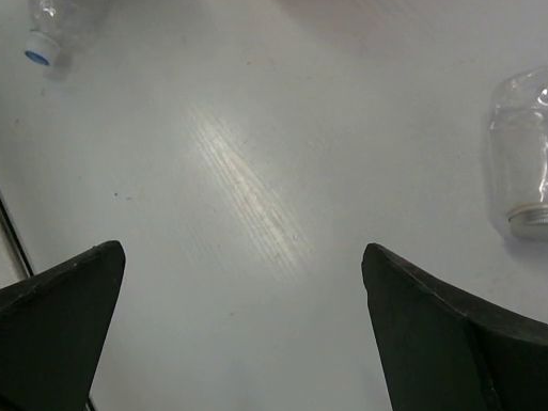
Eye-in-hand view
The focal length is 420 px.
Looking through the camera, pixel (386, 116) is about 0.394 m away.
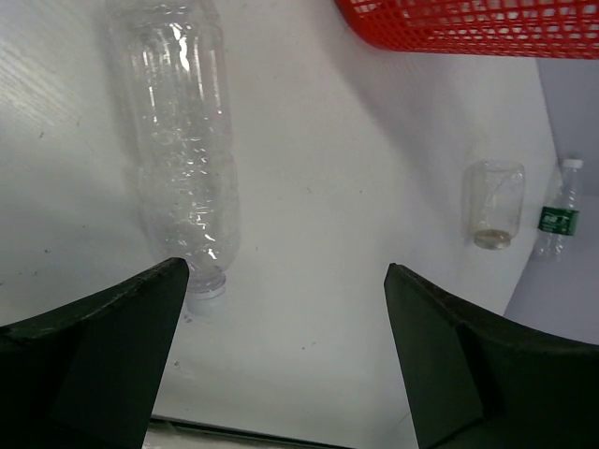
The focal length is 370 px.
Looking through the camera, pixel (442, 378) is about 0.091 m away.
